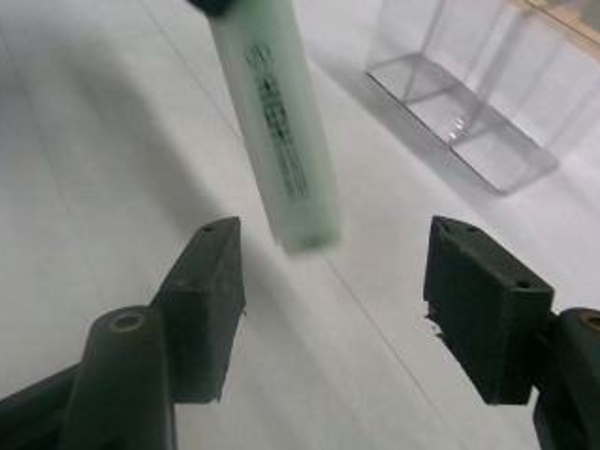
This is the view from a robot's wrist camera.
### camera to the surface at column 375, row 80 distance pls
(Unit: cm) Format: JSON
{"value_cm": 27.3}

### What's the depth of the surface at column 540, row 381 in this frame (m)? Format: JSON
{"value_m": 0.071}

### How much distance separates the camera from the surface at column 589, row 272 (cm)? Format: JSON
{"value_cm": 20.0}

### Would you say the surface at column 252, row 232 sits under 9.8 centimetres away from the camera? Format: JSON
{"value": false}

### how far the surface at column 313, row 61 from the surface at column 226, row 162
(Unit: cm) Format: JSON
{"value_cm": 11.2}

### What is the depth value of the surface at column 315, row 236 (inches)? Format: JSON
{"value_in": 5.1}

